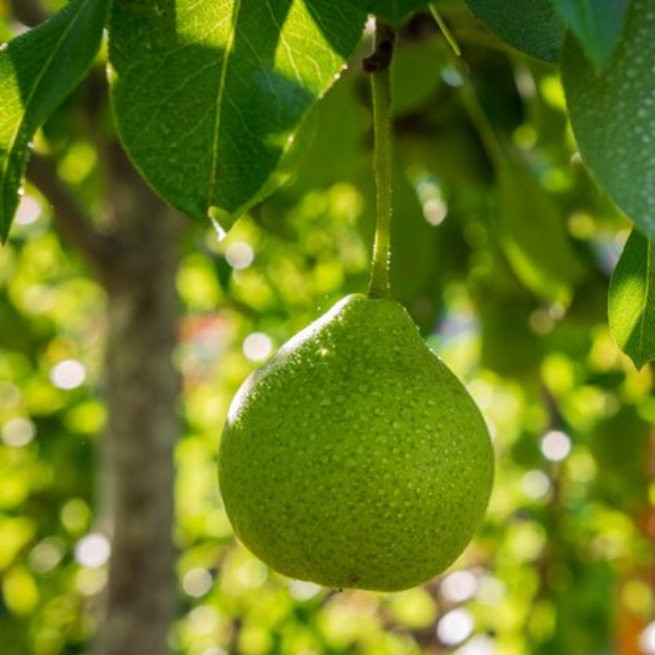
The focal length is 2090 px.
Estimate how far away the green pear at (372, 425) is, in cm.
49.0
